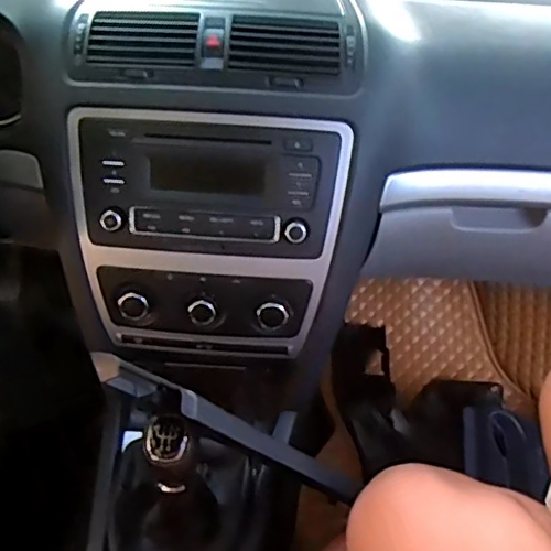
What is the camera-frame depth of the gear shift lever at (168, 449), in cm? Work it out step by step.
Edges: (167, 414), (167, 493)
Physical size parallel to the image plane ≈ 7.1 cm
Apparent size = 493 - 414 = 79 px
Focal length ≈ 640 px
Distance = focal length * physical size / apparent size = 640 * 7.1 / 79 = 57.5 cm
